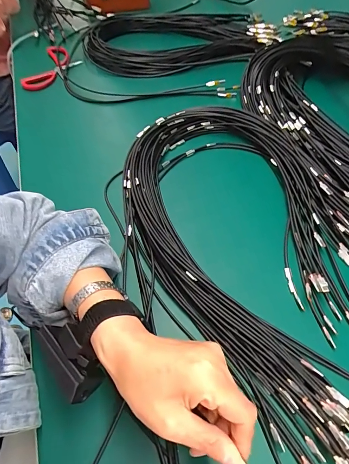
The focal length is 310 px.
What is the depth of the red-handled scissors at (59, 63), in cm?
67.3
